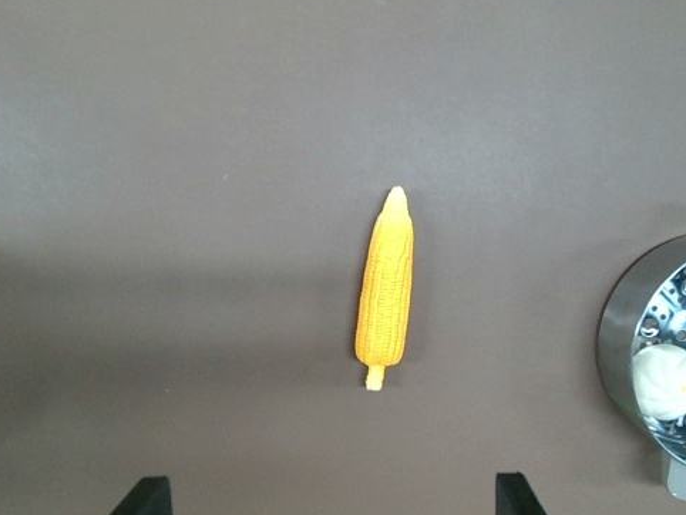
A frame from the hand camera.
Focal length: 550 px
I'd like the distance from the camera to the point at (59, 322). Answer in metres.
about 0.604 m
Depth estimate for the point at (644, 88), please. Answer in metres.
about 0.551 m
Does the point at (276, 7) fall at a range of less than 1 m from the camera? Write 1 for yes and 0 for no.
1
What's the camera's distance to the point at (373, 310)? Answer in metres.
about 0.542 m
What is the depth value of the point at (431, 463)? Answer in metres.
about 0.599 m
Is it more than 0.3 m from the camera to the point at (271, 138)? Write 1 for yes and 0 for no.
1
